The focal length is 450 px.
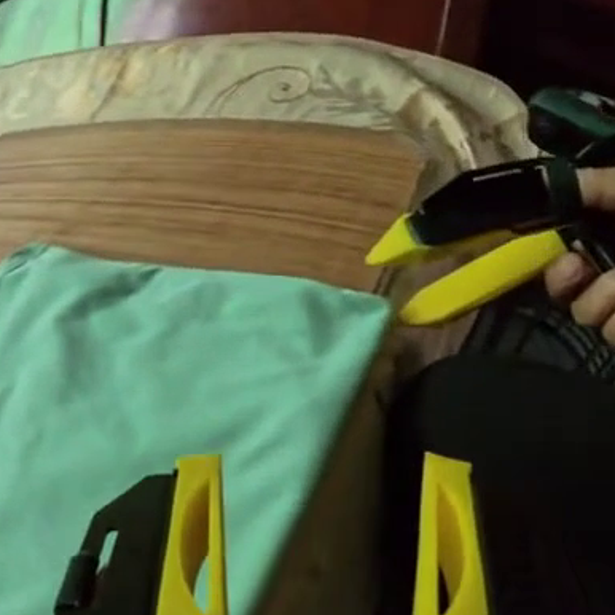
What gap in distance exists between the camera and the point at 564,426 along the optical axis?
0.276 meters

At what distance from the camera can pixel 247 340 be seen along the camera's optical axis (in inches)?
14.40

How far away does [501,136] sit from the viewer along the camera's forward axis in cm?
70.1

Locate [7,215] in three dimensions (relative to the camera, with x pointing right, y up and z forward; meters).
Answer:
(-0.443, 0.170, 0.611)

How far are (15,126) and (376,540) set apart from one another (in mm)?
1098

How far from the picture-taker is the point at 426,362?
0.404m

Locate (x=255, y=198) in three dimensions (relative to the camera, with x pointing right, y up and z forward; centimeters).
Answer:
(-6.0, 13.1, 54.0)

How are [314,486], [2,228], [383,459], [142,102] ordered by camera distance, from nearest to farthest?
[314,486] < [383,459] < [2,228] < [142,102]

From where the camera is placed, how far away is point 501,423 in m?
0.293

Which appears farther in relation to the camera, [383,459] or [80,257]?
[80,257]

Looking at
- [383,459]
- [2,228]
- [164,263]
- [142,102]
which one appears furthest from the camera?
[142,102]

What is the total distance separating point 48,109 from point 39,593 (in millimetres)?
981

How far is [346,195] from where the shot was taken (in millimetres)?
531

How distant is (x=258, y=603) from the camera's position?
223mm

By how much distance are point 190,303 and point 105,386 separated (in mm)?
105

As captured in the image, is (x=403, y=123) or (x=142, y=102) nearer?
(x=403, y=123)

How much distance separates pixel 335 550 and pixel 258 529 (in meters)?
0.075

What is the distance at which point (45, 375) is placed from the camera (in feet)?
1.148

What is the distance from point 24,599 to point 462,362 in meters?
0.370

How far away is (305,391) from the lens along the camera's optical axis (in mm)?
324

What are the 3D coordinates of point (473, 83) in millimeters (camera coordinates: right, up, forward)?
(264, 390, 708)

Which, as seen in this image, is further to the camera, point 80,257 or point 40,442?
point 80,257

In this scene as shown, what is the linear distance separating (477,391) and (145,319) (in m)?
0.279
